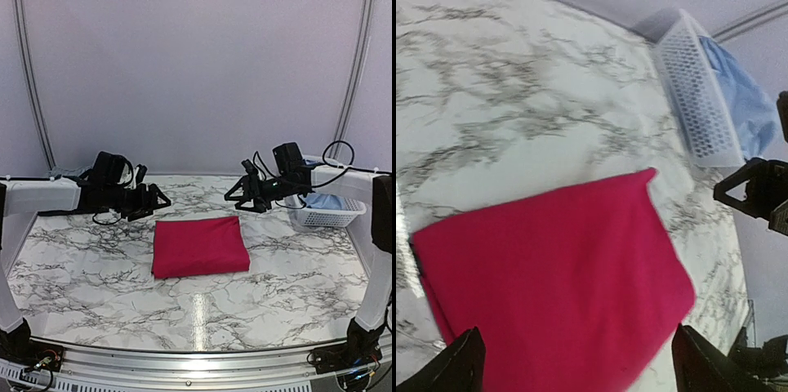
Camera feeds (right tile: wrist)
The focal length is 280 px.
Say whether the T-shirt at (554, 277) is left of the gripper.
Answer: Yes
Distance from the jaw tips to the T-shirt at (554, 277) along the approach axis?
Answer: ~11.6cm
